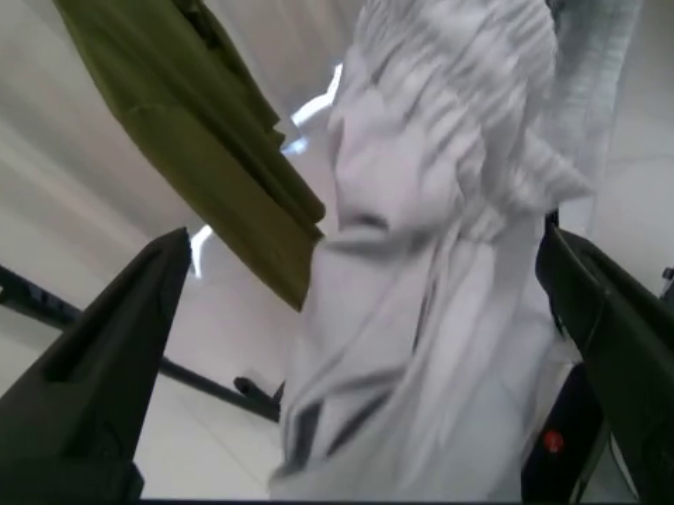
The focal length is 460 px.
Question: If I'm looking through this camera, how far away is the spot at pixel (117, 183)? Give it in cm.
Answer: 124.2cm

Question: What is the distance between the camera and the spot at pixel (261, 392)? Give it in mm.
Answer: 1159mm

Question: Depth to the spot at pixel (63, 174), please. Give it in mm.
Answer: 1133mm

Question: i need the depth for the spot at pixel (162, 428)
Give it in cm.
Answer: 121.3cm

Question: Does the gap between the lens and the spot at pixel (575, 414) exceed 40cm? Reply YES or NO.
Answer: YES

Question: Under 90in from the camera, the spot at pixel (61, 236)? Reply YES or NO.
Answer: YES

